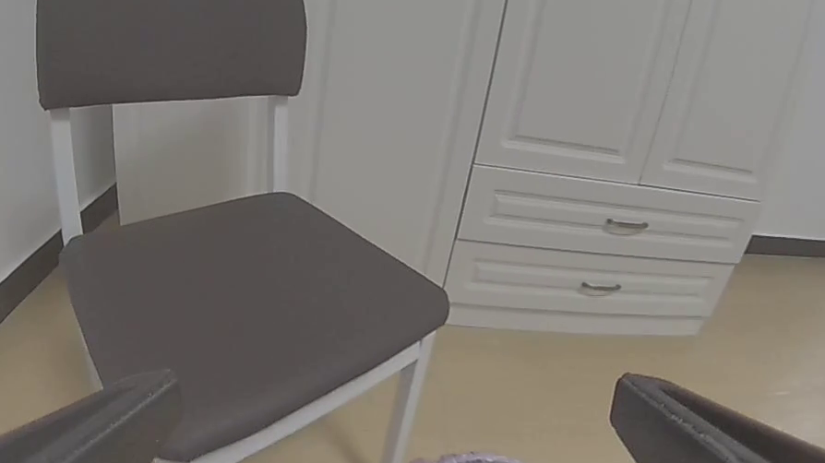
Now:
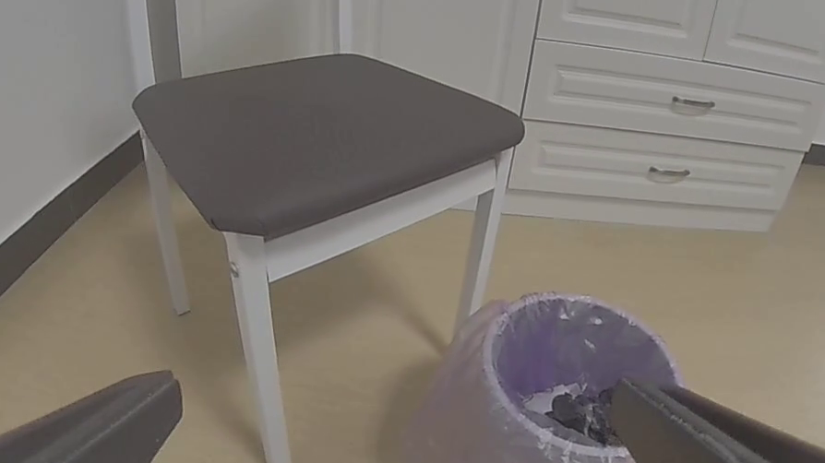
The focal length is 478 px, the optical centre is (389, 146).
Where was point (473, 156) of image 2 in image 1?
[400, 346]
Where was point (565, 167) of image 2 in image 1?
[498, 283]
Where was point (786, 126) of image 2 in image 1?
[718, 241]
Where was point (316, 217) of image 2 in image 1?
[239, 438]
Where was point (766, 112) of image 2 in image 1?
[699, 230]
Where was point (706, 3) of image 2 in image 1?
[645, 130]
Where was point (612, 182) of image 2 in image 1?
[544, 296]
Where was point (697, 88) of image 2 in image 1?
[631, 210]
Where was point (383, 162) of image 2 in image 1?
[305, 372]
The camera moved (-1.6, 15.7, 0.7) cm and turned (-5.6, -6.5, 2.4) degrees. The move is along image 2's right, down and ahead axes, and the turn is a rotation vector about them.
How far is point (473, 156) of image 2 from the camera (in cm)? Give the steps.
Match in image 1: (400, 346)
Lens distortion: too large to triangulate
Estimated depth ~ 49.4 cm
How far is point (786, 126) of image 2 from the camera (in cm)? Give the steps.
Match in image 1: (718, 241)
Lens distortion: too large to triangulate
Estimated depth ~ 97.9 cm
